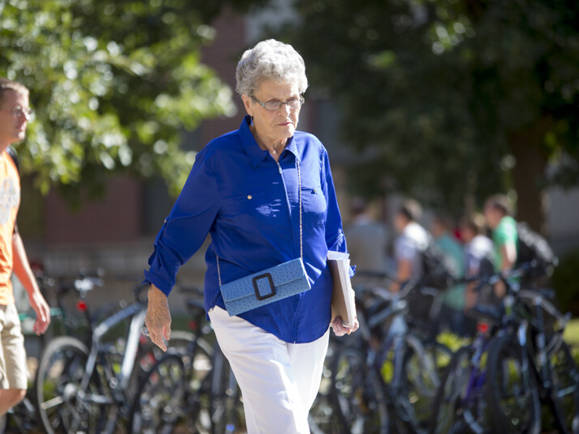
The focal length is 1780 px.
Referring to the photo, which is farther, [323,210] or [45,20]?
[45,20]

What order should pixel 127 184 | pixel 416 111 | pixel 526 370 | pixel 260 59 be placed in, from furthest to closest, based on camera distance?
pixel 127 184 → pixel 416 111 → pixel 526 370 → pixel 260 59

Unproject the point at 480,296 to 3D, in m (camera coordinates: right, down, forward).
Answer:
(2.35, 0.98, 21.96)

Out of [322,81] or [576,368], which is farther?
[322,81]

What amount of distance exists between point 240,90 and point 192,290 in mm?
5744

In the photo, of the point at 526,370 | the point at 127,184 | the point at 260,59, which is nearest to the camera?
the point at 260,59

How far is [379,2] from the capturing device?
22.5 metres

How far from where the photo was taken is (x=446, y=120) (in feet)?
69.5

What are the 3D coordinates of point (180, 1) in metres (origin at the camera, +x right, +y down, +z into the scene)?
(-1.37, -2.70, 22.32)

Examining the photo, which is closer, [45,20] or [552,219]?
[45,20]

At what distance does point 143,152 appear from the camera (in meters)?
21.5

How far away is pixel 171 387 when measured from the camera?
12287 mm

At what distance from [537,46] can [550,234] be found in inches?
1149

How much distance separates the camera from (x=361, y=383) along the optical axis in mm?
12611

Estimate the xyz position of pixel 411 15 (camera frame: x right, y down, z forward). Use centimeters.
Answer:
(157, -259, 2300)

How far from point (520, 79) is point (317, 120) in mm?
21070

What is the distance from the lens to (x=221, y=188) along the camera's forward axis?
6.81 m

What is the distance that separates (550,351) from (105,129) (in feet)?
14.5

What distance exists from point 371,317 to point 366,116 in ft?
28.7

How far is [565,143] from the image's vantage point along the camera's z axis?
2140cm

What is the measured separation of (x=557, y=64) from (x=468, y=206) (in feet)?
26.5

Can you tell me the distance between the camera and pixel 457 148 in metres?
20.8

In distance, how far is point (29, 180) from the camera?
22.9 metres
